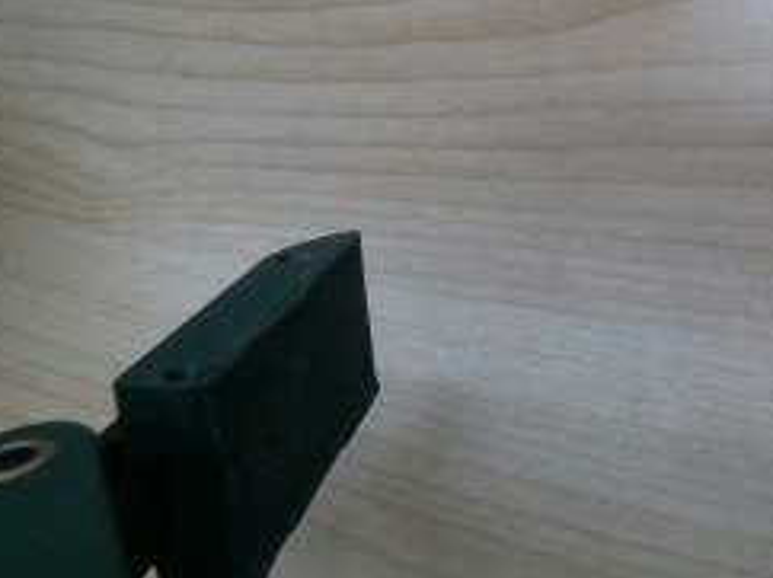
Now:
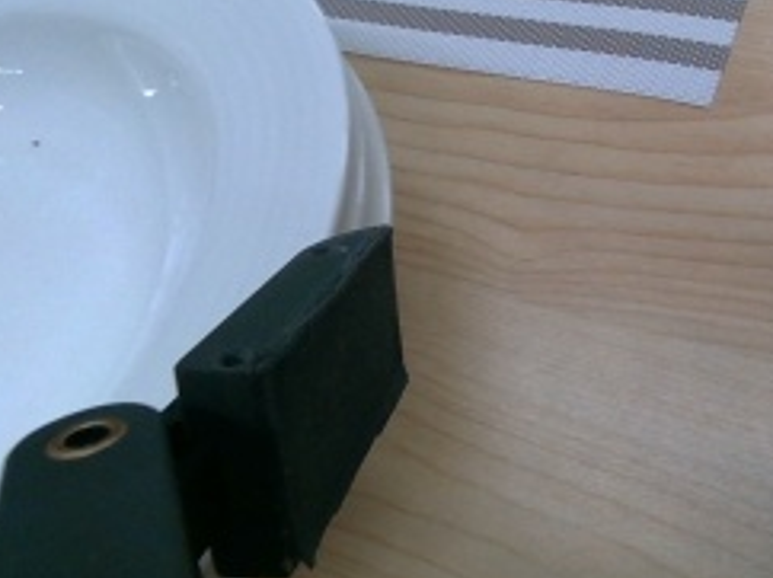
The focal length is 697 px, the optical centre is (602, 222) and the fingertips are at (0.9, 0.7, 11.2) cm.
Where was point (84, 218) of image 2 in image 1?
out of view
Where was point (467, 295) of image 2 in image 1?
[33, 228]
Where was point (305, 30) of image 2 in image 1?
out of view
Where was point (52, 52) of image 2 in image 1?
out of view
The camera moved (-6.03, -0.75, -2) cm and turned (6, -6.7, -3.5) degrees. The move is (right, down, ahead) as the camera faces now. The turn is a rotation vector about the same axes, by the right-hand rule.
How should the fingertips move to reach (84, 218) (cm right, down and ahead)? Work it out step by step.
In image 1: out of view, so can't triangulate
Estimated depth: about 15.3 cm
Right of the camera = (x - centre x) * depth / focal length = (84 - 602) * 15.3 / 697 = -11.4 cm
Down from the camera = (y - centre y) * depth / focal length = (218 - 222) * 15.3 / 697 = -0.1 cm
From the fingertips = (right, down, depth) - fingertips = (-11.4, -0.1, 15.3) - (0.9, 0.7, 11.2) = (-12.3, -0.8, 4.1) cm
Between the fingers? no
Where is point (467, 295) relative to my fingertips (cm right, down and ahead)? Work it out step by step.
In image 1: (33, 228)
Lens distortion: small
Without the rotation = (33, 228) rotated by (-6, 6.7, 3.5) degrees = (154, 268)
Shift in x = 154 - 467 = -313 px
Pixels from centre = 154 - 602 = -448 px
Depth = (focal length * move right - pixels from centre * move ahead) / shift = (697 * (-6.03) - (-448) * (-2)) / (-313) = (-4202.91 - 896) / (-313) = -5098.91 / (-313) = 16.3 cm
Right of the camera = (x - centre x) * depth / focal length = (467 - 602) * 16.3 / 697 = -3.2 cm
Down from the camera = (y - centre y) * depth / focal length = (295 - 222) * 16.3 / 697 = 1.7 cm
From the fingertips = (right, down, depth) - fingertips = (-3.2, 1.7, 16.3) - (0.9, 0.7, 11.2) = (-4.1, 1.0, 5.1) cm
Between the fingers? no
